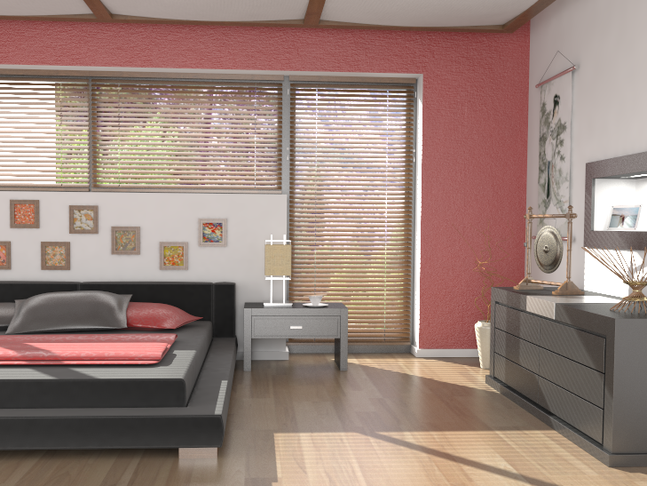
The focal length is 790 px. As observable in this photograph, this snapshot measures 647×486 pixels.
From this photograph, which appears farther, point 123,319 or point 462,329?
point 462,329

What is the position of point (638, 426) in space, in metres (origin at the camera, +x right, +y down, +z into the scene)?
(1.29, 0.75, 3.23)

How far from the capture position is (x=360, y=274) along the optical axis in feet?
20.0

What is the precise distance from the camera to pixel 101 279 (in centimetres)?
559

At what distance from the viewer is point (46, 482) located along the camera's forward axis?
9.57ft

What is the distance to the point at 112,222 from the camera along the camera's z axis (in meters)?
5.58

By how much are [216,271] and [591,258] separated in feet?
8.35

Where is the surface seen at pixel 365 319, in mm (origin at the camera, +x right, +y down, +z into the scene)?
(324, 593, 6096)

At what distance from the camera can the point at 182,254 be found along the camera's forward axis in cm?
563

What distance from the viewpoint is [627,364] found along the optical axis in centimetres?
322

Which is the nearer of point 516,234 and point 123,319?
point 123,319

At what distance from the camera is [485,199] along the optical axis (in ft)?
19.4

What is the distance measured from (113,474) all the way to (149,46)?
11.6 feet

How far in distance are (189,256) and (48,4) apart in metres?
1.89

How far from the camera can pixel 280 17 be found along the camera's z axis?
5347 mm

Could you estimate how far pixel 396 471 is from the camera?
3.11m

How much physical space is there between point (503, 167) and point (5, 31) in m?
3.73

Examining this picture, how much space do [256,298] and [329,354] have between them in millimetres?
741

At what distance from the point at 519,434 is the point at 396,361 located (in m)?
2.04

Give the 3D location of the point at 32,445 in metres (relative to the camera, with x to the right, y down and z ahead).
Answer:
(-1.19, 0.83, 3.17)

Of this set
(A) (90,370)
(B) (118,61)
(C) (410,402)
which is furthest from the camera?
(B) (118,61)

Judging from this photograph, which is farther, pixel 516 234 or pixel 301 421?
pixel 516 234

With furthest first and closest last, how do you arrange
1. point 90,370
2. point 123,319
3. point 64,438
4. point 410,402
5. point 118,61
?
point 118,61 → point 123,319 → point 410,402 → point 90,370 → point 64,438
